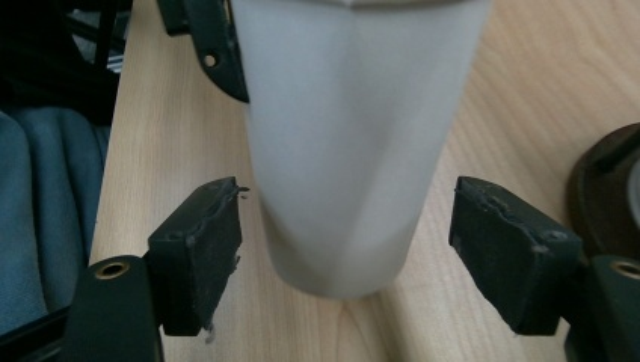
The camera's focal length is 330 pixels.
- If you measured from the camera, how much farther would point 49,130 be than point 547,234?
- 14.7 cm
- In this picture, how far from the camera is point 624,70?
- 19.7 cm
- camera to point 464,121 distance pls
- 19.0 cm
